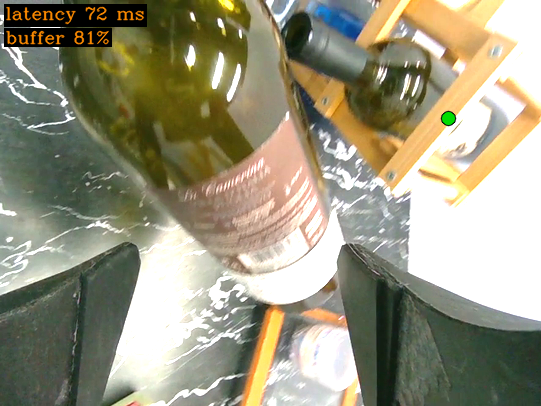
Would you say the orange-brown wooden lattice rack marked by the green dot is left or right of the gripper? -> Right!
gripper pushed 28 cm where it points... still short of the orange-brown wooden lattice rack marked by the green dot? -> no
